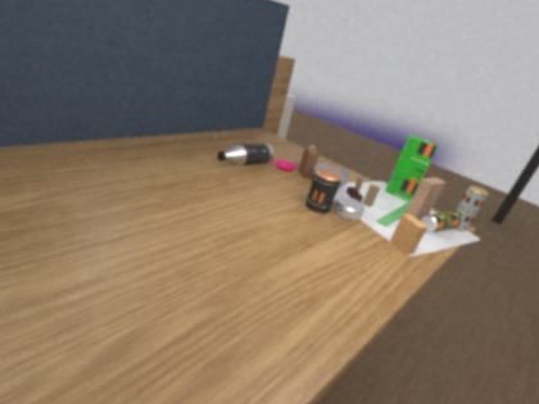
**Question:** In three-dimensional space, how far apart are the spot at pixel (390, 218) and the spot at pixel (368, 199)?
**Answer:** 9.0 cm

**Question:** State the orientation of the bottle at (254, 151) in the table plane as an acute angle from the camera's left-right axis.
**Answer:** 38°

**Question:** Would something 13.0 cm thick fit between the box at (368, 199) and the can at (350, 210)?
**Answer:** no

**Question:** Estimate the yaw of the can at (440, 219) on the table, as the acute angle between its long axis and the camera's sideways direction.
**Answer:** 31°

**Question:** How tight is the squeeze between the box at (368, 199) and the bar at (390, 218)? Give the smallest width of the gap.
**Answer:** 5.5 cm

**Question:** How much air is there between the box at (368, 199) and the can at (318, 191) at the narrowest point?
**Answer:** 14.9 cm

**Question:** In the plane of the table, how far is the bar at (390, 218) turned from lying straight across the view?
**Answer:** 49°

